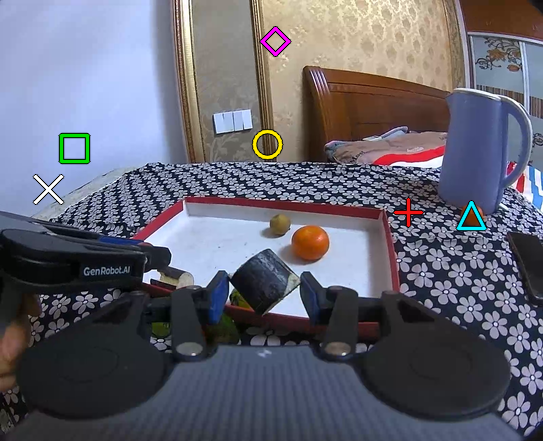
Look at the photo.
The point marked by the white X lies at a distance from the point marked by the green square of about 8.1 inches.
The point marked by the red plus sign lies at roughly 15.2 inches from the camera.
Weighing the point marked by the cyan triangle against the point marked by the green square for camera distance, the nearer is the point marked by the cyan triangle.
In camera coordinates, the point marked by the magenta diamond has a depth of 41.1 inches.
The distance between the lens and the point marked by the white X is 29.9 inches.
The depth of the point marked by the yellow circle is 46.5 inches.
